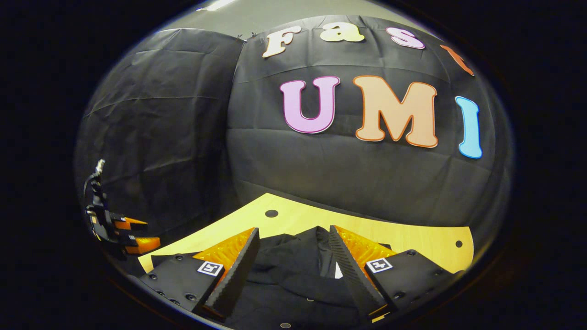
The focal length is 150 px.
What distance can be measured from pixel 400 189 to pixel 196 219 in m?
1.068

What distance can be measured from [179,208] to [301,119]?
2.708 ft

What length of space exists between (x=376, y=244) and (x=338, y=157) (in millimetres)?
561

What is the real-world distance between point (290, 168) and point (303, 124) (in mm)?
255

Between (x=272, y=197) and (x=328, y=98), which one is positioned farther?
(x=272, y=197)

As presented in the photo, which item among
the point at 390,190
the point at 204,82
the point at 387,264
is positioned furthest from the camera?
the point at 204,82

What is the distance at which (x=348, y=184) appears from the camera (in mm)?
621

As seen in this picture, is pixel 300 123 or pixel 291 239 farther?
pixel 300 123

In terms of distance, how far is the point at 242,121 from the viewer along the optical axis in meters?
0.798

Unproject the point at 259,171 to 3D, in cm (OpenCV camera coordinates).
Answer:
(-18.2, -5.2, 87.2)

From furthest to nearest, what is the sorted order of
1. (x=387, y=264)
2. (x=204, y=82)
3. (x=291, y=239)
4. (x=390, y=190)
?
(x=204, y=82)
(x=390, y=190)
(x=291, y=239)
(x=387, y=264)

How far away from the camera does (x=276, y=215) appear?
0.590 meters

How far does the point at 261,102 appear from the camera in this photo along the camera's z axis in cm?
69.9

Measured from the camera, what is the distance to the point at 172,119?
1.785ft

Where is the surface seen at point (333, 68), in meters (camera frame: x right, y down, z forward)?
(0.187, -0.548, 0.473)

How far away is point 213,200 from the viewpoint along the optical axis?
876mm

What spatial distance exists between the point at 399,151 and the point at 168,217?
3.707ft

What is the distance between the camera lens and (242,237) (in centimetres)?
12.0

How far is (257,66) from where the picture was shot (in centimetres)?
61.5

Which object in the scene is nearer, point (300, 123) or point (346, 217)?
point (346, 217)

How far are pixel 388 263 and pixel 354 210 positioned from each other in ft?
2.049

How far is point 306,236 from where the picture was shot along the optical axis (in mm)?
431

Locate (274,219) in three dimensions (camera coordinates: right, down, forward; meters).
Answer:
(-0.063, 0.174, 0.563)
